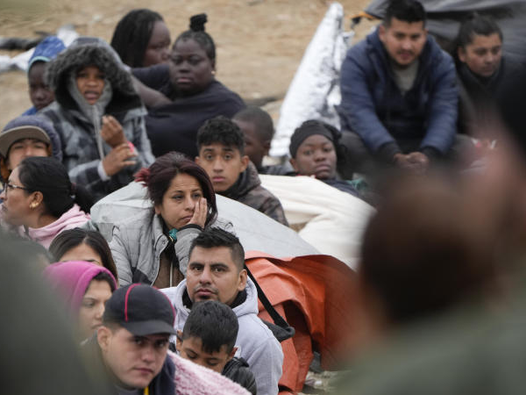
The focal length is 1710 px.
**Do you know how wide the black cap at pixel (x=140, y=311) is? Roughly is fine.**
Maybe 17 centimetres.

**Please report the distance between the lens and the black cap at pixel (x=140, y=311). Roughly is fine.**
429 centimetres from the camera.

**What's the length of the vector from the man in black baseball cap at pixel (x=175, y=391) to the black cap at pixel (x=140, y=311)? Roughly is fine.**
I get 24 centimetres.

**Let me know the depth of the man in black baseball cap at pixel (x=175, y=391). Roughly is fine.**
About 437 centimetres.

